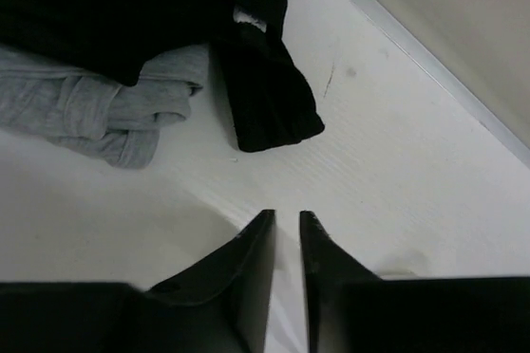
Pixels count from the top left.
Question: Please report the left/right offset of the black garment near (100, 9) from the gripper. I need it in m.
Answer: left 0.077

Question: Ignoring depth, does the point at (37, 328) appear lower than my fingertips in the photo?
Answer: yes

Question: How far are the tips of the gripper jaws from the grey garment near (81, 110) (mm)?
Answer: 101

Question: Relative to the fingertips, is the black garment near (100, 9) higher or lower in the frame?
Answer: higher

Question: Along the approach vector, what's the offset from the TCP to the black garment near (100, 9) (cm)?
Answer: 6.9

